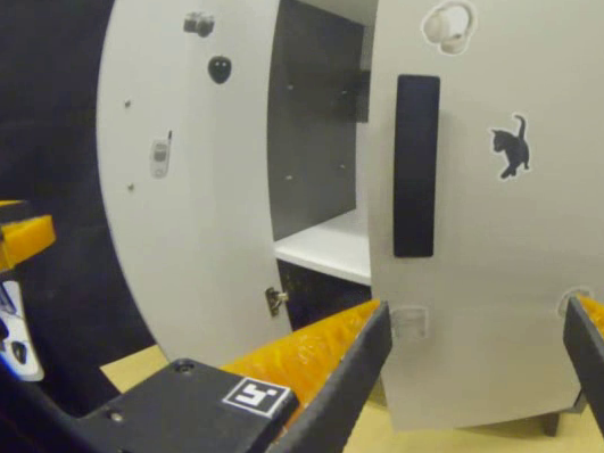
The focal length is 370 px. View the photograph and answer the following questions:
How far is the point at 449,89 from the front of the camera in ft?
0.80

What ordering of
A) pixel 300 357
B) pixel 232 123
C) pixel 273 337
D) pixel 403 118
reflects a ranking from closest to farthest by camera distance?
1. pixel 300 357
2. pixel 403 118
3. pixel 232 123
4. pixel 273 337

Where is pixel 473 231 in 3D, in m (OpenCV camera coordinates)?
(0.142, 0.007, 0.280)

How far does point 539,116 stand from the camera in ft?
0.76

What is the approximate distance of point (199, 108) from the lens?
1.362 feet

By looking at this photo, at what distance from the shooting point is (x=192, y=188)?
442mm

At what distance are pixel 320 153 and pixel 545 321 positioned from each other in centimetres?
45.9

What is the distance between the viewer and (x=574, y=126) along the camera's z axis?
0.23 metres

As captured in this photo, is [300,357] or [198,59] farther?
[198,59]

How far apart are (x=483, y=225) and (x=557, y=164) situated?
0.09 meters

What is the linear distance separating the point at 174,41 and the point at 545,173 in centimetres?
42.1

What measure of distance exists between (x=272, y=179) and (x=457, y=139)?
13.09 inches

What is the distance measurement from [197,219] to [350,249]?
23.1cm

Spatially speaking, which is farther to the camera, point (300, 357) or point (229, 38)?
point (229, 38)

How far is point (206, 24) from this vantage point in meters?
0.37

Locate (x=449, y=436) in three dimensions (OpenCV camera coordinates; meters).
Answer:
(0.188, 0.422, 0.499)

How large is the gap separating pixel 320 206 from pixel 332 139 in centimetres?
13.5

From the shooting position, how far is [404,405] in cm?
36.8

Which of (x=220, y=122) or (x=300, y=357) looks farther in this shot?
(x=220, y=122)

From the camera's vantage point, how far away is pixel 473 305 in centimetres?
30.5

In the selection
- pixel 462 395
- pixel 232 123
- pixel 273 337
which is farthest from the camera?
pixel 273 337

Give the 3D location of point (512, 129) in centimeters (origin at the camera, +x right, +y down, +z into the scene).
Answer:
(16.5, -8.7, 24.2)

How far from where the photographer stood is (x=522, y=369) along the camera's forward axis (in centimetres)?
32.6
